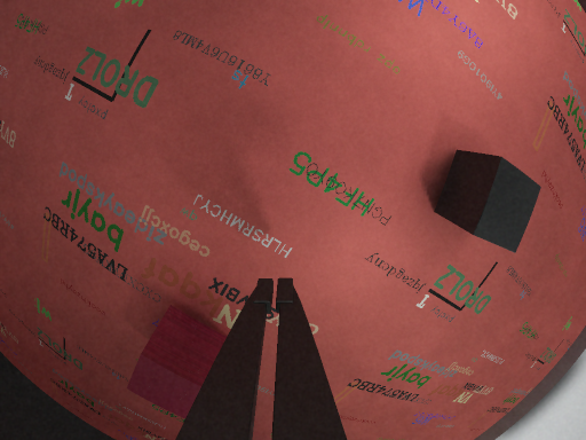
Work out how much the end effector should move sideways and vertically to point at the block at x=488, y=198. Right 4.4 inches, up 1.9 inches.
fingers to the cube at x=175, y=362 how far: 3.4 inches.
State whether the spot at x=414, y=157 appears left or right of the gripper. Right.
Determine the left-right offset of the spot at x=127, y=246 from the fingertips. Left 4.4 inches.
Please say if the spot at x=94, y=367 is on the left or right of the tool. Left.
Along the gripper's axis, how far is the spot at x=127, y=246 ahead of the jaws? 1.3 inches.
